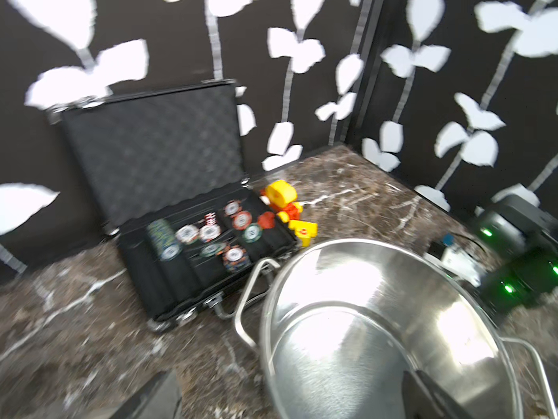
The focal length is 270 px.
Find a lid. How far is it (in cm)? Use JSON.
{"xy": [155, 144], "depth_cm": 47.3}
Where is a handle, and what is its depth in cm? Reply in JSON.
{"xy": [545, 389], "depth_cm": 25.2}
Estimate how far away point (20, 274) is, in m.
0.455
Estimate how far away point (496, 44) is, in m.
0.567
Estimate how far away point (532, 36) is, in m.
0.523
